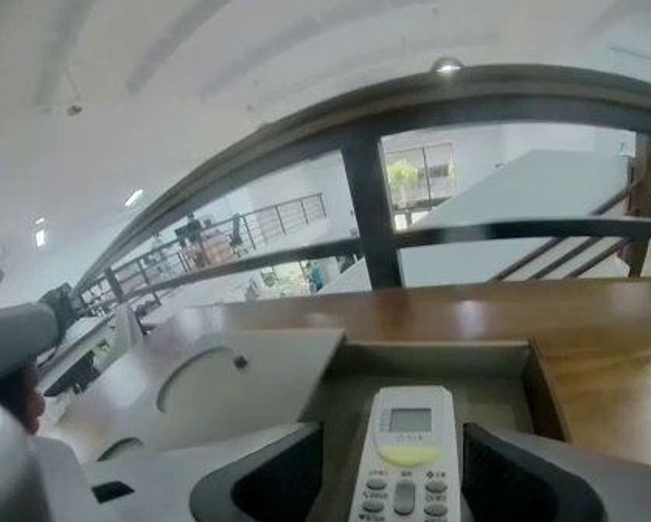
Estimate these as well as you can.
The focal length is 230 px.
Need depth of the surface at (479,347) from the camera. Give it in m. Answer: about 0.132 m
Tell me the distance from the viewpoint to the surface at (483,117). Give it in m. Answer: about 0.265 m
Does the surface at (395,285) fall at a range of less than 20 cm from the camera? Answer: no
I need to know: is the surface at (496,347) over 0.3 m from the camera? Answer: no
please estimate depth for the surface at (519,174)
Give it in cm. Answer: about 131.5 cm
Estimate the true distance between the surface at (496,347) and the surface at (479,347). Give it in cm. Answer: about 1.2 cm
